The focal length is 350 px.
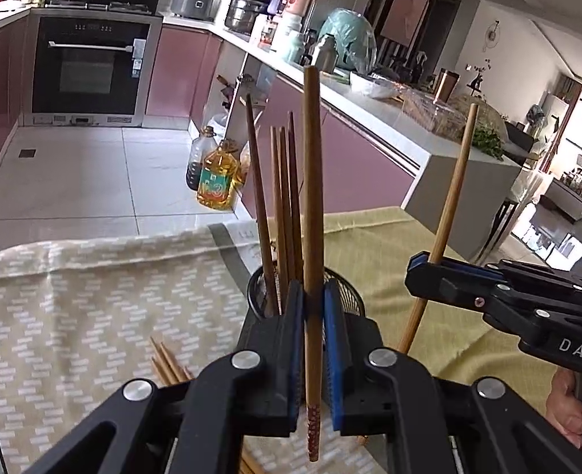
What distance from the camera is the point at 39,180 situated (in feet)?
4.822

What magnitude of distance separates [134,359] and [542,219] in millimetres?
4974

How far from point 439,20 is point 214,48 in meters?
3.129

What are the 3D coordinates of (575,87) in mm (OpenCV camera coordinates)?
(5606, -2777, 4752)

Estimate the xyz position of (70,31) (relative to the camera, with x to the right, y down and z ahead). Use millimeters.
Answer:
(-1389, -1200, 1565)

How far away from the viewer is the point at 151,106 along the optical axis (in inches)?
86.44

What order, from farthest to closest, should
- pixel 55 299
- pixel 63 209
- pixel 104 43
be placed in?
pixel 104 43
pixel 63 209
pixel 55 299

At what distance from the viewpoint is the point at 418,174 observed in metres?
0.800

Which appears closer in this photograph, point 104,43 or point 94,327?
point 94,327

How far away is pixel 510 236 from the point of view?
380.5 centimetres

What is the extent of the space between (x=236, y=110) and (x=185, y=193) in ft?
1.696

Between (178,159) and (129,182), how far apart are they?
430 mm

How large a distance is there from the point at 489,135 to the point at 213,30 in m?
1.753

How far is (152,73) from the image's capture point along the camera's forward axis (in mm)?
2041

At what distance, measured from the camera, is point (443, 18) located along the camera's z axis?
347.1cm

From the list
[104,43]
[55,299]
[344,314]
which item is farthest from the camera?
[104,43]

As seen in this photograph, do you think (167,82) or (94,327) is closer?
(94,327)

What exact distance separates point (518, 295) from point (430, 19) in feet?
14.752

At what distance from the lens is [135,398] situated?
69 mm

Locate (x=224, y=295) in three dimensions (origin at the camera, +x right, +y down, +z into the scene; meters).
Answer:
(-0.069, 0.062, 0.361)

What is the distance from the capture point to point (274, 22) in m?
1.678

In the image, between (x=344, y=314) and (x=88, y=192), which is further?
(x=88, y=192)

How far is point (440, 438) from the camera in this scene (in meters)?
0.056
